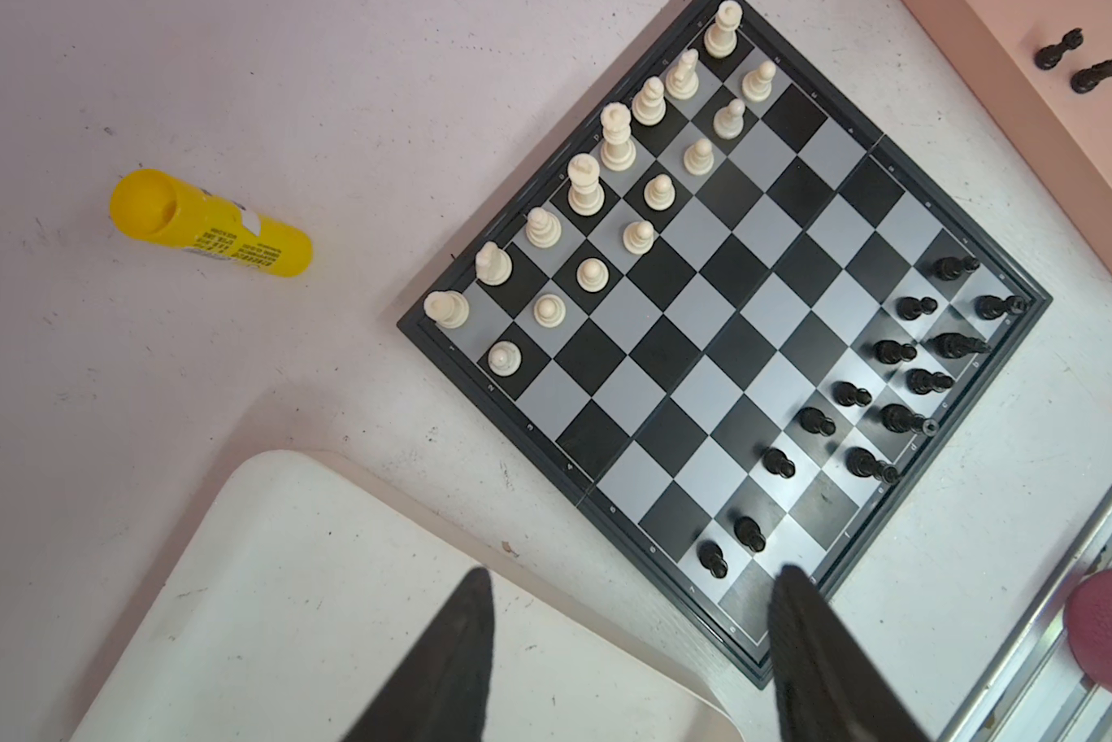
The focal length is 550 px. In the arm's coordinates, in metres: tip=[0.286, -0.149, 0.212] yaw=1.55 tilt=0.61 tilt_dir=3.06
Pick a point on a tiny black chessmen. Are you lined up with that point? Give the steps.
Tiny black chessmen: pixel (892, 350)
Going straight down, the gripper lands at: (604, 459)
Offset right in the image ~ 0.148 m
Offset up in the image ~ 0.050 m
Image right, in the arm's axes = (cos(yaw), sin(yaw)) = (cos(1.55), sin(1.55)) = (0.021, 1.000)
Image up, in the arm's axes = (-sin(yaw), cos(yaw)) = (-1.000, 0.021)
Move = offset right * image right + offset up * image up = 0.148 * (0.021, 1.000) + 0.050 * (-1.000, 0.021) = (-0.047, 0.149) m
New position = tip + move = (0.286, -0.149) + (-0.047, 0.149) = (0.239, 0.000) m
Distance to move = sqrt((-0.047)**2 + 0.149**2) = 0.156 m
Lined up (within 0.02 m)? 0.156 >= 0.02, so no
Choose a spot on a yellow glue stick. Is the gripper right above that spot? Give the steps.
Yellow glue stick: pixel (210, 224)
Going straight down, the gripper lands at: (604, 459)
Offset right in the image ~ -0.159 m
Offset up in the image ~ 0.096 m
Image right, in the arm's axes = (cos(yaw), sin(yaw)) = (cos(1.55), sin(1.55)) = (0.021, 1.000)
Image up, in the arm's axes = (-sin(yaw), cos(yaw)) = (-1.000, 0.021)
Move = offset right * image right + offset up * image up = -0.159 * (0.021, 1.000) + 0.096 * (-1.000, 0.021) = (-0.099, -0.157) m
New position = tip + move = (0.286, -0.149) + (-0.099, -0.157) = (0.187, -0.306) m
Distance to move = sqrt((-0.099)**2 + (-0.157)**2) = 0.186 m
Lined up (within 0.02 m)? 0.186 >= 0.02, so no
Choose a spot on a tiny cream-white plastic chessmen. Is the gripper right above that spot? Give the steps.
Tiny cream-white plastic chessmen: pixel (616, 137)
Going straight down, the gripper lands at: (604, 459)
Offset right in the image ~ 0.005 m
Offset up in the image ~ 0.144 m
Image right, in the arm's axes = (cos(yaw), sin(yaw)) = (cos(1.55), sin(1.55)) = (0.021, 1.000)
Image up, in the arm's axes = (-sin(yaw), cos(yaw)) = (-1.000, 0.021)
Move = offset right * image right + offset up * image up = 0.005 * (0.021, 1.000) + 0.144 * (-1.000, 0.021) = (-0.144, 0.008) m
New position = tip + move = (0.286, -0.149) + (-0.144, 0.008) = (0.142, -0.141) m
Distance to move = sqrt((-0.144)**2 + 0.008**2) = 0.144 m
Lined up (within 0.02 m)? 0.144 >= 0.02, so no
